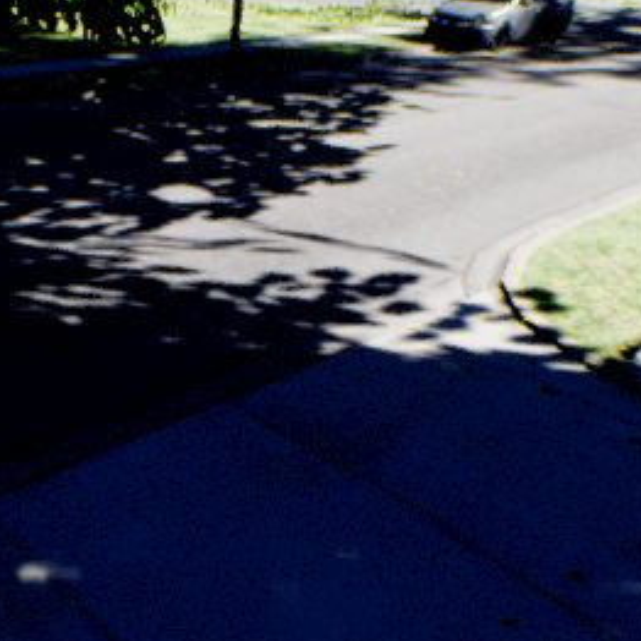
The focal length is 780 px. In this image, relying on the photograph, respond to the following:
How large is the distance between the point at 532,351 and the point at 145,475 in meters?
3.80

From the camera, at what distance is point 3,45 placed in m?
19.5

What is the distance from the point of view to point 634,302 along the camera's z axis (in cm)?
840

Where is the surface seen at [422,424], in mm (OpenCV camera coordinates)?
(687, 787, 5942)

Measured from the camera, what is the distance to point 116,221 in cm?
911

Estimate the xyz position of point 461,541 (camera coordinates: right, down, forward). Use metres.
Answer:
(0.80, 1.34, 4.83)

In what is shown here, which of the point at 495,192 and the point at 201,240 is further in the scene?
the point at 495,192

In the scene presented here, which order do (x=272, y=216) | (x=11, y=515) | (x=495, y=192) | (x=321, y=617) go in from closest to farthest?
(x=321, y=617), (x=11, y=515), (x=272, y=216), (x=495, y=192)

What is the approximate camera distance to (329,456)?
17.7 feet

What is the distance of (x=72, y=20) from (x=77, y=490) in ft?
59.6

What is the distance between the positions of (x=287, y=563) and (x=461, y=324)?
3.81 meters

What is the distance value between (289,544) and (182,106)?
1188 centimetres

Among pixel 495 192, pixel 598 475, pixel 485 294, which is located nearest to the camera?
pixel 598 475

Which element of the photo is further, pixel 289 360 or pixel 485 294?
pixel 485 294

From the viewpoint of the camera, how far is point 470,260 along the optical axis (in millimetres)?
9175

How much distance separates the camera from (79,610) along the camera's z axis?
12.3 feet

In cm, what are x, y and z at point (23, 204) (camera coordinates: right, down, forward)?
(-366, -143, 933)

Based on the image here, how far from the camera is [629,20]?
31.8m

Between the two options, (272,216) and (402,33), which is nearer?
(272,216)

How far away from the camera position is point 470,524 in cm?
499

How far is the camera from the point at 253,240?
29.6 feet

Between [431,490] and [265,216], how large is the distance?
5.33 m

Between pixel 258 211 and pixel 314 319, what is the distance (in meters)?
2.94
